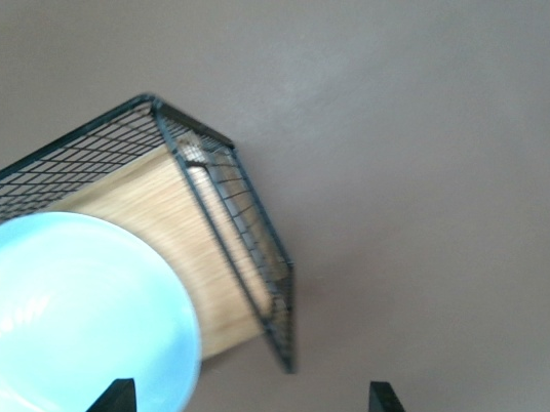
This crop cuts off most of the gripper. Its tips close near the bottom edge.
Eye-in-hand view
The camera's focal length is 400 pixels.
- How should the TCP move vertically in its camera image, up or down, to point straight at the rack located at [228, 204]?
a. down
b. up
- b
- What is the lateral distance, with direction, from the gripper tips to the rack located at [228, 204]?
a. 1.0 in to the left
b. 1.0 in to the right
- a
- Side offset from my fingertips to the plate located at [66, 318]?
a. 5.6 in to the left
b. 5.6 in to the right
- a
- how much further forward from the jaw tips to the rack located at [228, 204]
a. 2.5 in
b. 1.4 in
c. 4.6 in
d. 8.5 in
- c
